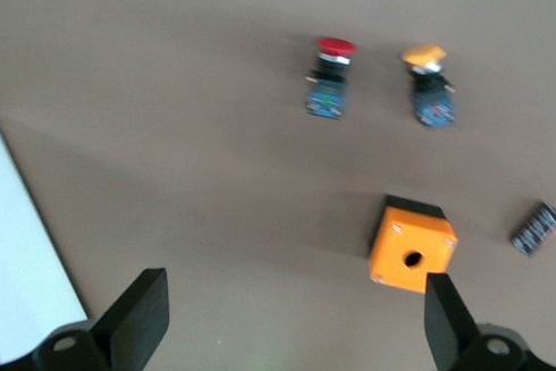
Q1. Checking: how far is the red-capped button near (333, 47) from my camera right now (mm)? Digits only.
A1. 435

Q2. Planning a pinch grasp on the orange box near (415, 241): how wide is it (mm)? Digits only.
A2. 83

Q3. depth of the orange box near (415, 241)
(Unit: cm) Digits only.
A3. 46.6

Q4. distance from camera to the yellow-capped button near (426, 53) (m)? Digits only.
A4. 0.439

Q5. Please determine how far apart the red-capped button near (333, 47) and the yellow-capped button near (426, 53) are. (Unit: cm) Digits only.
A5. 9.3

